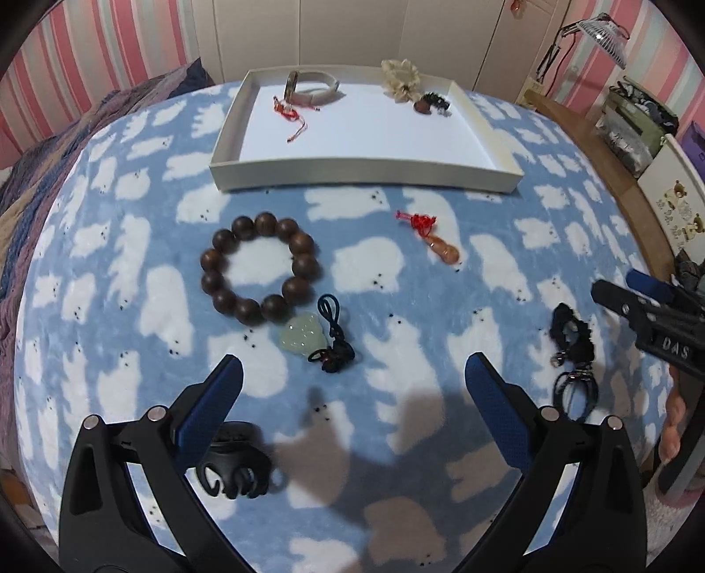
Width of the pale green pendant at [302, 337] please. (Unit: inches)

roughly 1.3 in

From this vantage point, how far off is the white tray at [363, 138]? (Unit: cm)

Depth: 28.6 cm.

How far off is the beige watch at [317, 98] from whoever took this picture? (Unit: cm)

Maybe 29.8 cm.

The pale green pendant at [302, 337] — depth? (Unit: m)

The depth is 0.181 m.

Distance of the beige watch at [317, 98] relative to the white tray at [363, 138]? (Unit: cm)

Approximately 9.6 cm.

